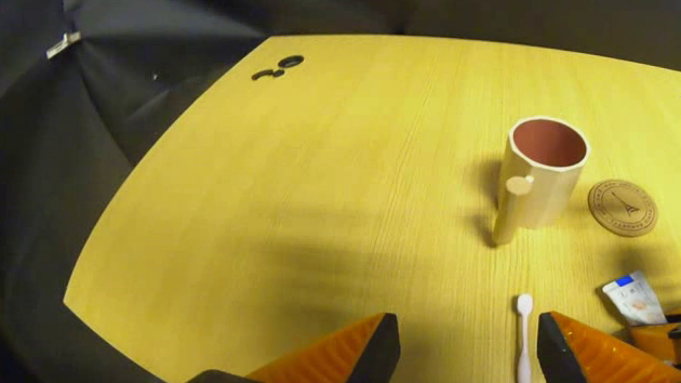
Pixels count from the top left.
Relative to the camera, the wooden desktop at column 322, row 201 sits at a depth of 0.381 m.
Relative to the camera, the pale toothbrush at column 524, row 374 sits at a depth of 0.208 m.
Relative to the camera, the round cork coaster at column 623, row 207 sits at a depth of 0.285 m.
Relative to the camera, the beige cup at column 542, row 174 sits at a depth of 0.244 m.
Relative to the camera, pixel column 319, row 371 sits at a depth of 0.103 m.
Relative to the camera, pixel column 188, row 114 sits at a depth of 0.578 m.
